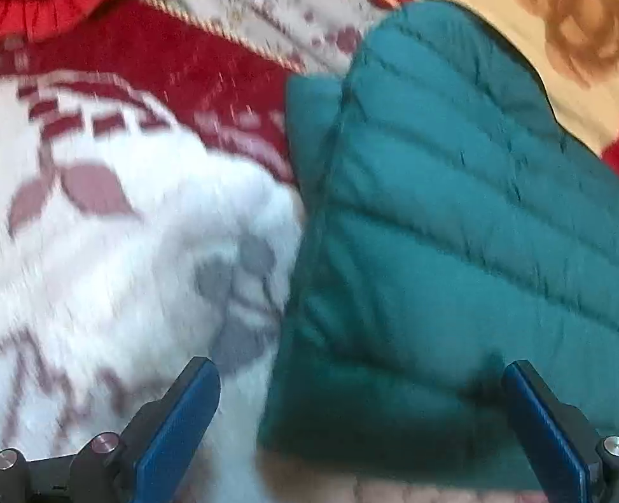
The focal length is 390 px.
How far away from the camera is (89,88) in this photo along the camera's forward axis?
22.0 cm

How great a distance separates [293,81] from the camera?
239 millimetres

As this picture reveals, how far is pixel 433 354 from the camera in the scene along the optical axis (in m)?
0.124

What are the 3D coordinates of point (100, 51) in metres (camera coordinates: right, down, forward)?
(-0.160, -0.147, 0.234)

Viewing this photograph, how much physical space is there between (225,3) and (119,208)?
0.214 m

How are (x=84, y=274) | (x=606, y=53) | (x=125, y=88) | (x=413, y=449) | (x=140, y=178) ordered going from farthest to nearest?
(x=606, y=53)
(x=125, y=88)
(x=140, y=178)
(x=84, y=274)
(x=413, y=449)

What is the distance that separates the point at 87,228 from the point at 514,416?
189 mm

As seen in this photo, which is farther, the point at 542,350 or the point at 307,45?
the point at 307,45

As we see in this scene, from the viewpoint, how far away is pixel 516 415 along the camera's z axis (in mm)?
94

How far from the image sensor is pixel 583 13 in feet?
0.824

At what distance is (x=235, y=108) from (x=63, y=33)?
0.160 m

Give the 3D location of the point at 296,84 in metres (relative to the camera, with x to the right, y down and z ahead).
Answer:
(-0.010, -0.106, 0.234)

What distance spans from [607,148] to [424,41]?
0.255 metres

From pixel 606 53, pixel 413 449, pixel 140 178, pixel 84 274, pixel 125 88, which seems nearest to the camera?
pixel 413 449

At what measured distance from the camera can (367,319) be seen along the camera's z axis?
5.03 inches

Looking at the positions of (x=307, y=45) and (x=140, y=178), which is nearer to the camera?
(x=140, y=178)

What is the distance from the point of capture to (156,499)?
0.069 metres

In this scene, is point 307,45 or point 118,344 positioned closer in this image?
point 118,344

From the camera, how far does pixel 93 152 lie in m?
0.193

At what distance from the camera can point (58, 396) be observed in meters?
0.118

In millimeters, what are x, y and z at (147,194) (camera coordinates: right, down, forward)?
(-83, -29, 186)

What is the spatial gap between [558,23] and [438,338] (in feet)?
1.071

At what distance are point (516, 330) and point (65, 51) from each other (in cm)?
33.1
